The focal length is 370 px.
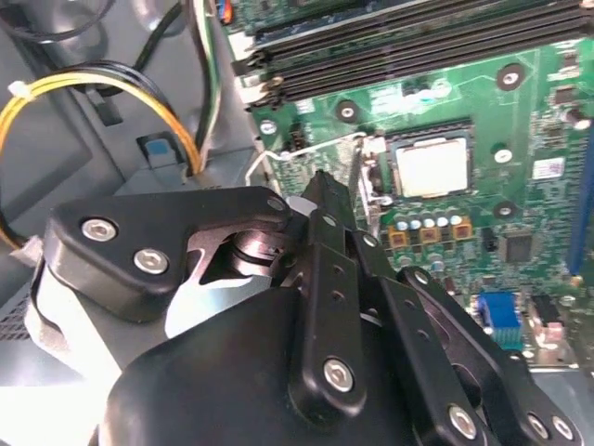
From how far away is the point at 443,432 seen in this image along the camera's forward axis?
62 mm

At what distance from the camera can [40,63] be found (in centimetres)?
20.0

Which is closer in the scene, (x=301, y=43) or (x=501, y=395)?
(x=501, y=395)

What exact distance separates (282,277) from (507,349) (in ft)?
0.64

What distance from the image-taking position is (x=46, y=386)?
109mm

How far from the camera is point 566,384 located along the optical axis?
21.3 cm

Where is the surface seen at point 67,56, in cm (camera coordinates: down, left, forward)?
(-9.2, 12.8, 20.4)

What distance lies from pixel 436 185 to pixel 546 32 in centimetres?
8.0

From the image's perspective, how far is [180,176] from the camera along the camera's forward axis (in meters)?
0.22

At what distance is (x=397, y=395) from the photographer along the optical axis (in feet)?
0.25

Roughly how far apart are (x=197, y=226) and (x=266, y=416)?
0.05m

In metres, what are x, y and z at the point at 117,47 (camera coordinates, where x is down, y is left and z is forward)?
(-0.093, 0.097, 0.198)

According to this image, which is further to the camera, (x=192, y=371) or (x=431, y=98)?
(x=431, y=98)

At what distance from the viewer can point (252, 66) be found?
166 mm

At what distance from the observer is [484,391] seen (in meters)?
0.09

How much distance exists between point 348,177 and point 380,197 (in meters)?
0.02

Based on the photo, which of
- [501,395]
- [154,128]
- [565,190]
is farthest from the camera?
[154,128]

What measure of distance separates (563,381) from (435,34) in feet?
0.68

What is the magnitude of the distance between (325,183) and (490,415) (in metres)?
0.10

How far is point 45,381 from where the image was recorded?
0.364ft

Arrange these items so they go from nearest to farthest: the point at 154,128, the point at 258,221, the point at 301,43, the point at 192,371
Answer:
the point at 192,371
the point at 258,221
the point at 301,43
the point at 154,128

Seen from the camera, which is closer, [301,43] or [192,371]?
[192,371]

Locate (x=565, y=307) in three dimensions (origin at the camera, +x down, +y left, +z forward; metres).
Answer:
(0.057, -0.176, 0.237)
